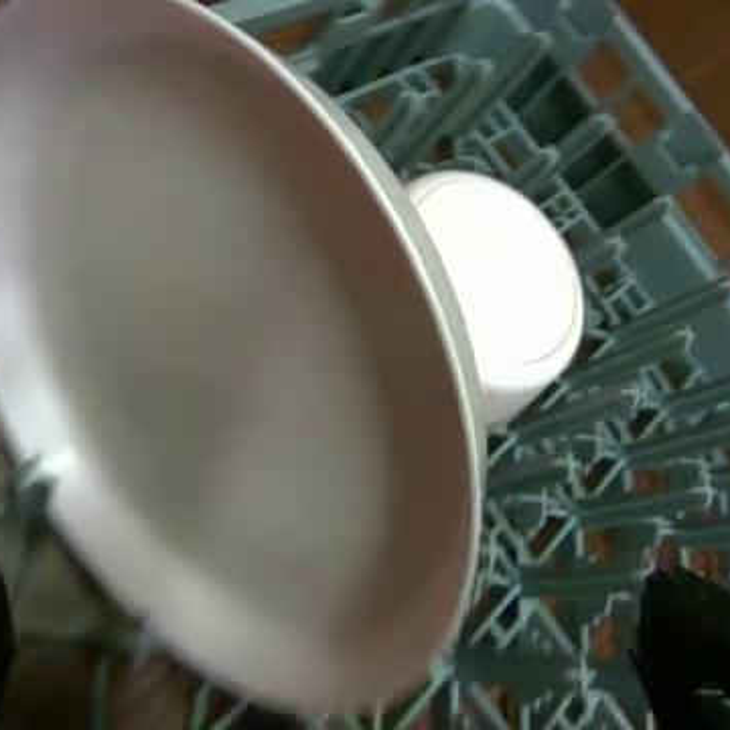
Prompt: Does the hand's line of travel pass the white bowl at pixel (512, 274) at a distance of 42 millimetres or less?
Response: No.

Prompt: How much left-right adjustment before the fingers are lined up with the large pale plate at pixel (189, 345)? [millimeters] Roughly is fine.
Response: 37 millimetres left.

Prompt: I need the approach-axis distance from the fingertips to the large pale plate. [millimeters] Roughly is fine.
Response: 95 millimetres.

